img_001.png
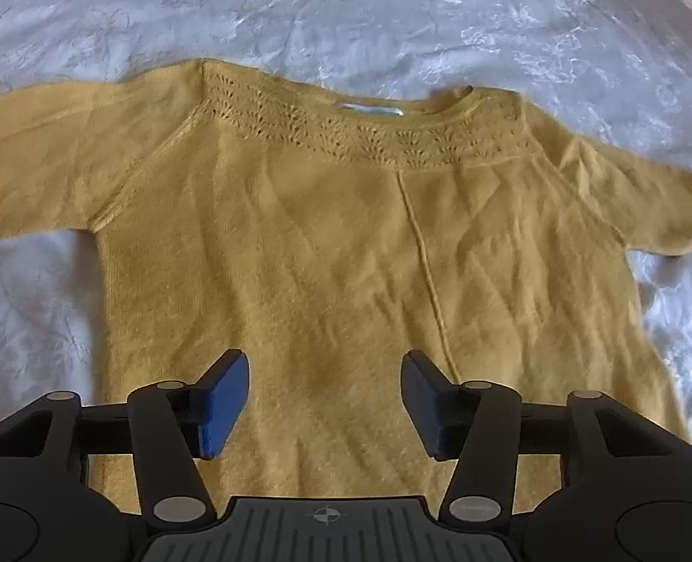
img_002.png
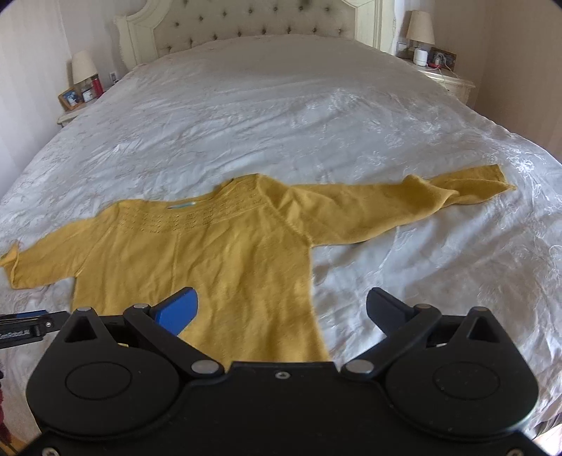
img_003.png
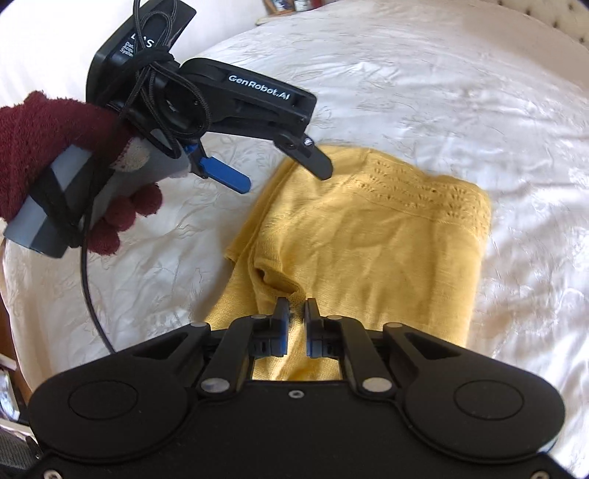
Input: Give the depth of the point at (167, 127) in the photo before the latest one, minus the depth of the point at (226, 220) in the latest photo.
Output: 15.7 inches
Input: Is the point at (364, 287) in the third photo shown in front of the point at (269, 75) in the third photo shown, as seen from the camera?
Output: yes
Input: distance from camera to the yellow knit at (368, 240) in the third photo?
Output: 8.5 inches
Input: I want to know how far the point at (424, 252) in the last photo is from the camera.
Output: 7.5 inches
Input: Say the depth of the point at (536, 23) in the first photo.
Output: 23.1 inches
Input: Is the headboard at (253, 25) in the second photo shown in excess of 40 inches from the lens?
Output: yes
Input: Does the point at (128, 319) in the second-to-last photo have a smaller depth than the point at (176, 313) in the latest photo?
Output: yes
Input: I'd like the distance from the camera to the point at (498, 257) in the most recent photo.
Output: 7.8 inches
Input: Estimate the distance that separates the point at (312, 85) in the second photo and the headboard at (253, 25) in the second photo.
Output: 34.5 inches
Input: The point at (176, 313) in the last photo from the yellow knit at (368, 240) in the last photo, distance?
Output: 7.0 inches
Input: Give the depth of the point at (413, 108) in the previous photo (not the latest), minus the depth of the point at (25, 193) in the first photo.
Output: 15.9 inches
